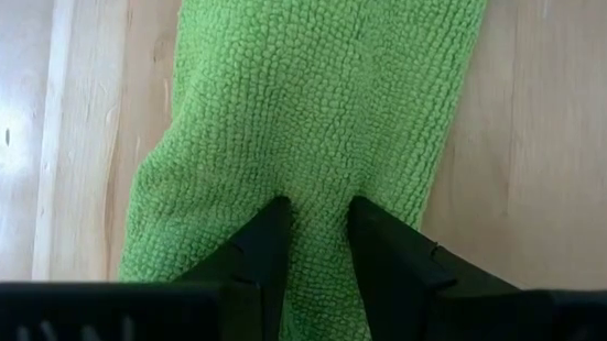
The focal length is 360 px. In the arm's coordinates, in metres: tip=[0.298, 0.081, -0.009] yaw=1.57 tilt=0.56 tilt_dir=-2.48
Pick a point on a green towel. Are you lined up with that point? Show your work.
Green towel: pixel (318, 191)
Where the gripper would land: (323, 217)
Offset right in the image ≈ 0.001 m
Offset up in the image ≈ 0.008 m
Image right, in the arm's axes = (cos(yaw), sin(yaw)) = (cos(1.57), sin(1.57)) = (0.001, 1.000)
Image up, in the arm's axes = (-sin(yaw), cos(yaw)) = (-1.000, 0.001)
Move = offset right × image right + offset up × image up = 0.001 × (0.001, 1.000) + 0.008 × (-1.000, 0.001) = (-0.008, 0.001) m
New position = tip + move = (0.298, 0.081) + (-0.008, 0.001) = (0.290, 0.082) m
Distance to move = √((-0.008)² + 0.001²) = 0.008 m
Lined up (within 0.02 m)? 0.008 < 0.02, so yes
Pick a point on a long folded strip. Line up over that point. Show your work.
Long folded strip: pixel (320, 64)
Where the gripper would land: (323, 217)
Offset right in the image ≈ 0.003 m
Offset up in the image ≈ 0.043 m
Image right, in the arm's axes = (cos(yaw), sin(yaw)) = (cos(1.57), sin(1.57)) = (0.001, 1.000)
Image up, in the arm's axes = (-sin(yaw), cos(yaw)) = (-1.000, 0.001)
Move = offset right × image right + offset up × image up = 0.003 × (0.001, 1.000) + 0.043 × (-1.000, 0.001) = (-0.043, 0.003) m
New position = tip + move = (0.298, 0.081) + (-0.043, 0.003) = (0.255, 0.084) m
Distance to move = √((-0.043)² + 0.003²) = 0.043 m
Lined up to begin with (within 0.02 m)? 0.043 ≥ 0.02, so no
